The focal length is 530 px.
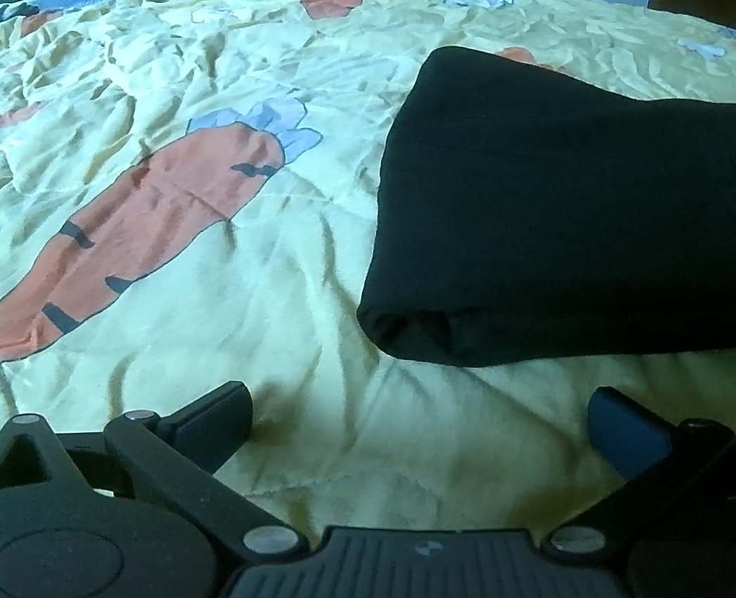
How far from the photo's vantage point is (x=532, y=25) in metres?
0.48

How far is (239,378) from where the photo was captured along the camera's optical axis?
6.57 inches

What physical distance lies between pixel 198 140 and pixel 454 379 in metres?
0.22

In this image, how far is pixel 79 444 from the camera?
92 mm

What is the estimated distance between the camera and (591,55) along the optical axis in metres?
0.40

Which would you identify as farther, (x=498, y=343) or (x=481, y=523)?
(x=498, y=343)

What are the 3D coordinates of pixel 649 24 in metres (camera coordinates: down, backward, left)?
(-0.336, -0.509, -0.339)

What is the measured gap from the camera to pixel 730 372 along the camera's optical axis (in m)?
0.15

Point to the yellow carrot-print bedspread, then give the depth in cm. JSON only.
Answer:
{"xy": [166, 300], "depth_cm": 19.5}

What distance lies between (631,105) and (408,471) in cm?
22.8

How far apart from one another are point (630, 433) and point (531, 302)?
0.06 m

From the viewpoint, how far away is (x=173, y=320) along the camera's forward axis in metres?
0.19

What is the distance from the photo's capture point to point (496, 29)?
458 mm

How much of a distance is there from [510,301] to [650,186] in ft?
0.32

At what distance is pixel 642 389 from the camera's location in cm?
15.2

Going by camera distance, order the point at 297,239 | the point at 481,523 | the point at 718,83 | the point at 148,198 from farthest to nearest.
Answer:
1. the point at 718,83
2. the point at 148,198
3. the point at 297,239
4. the point at 481,523

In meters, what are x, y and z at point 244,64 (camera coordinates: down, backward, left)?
(-0.191, -0.395, 0.107)

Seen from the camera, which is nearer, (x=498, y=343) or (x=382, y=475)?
(x=382, y=475)
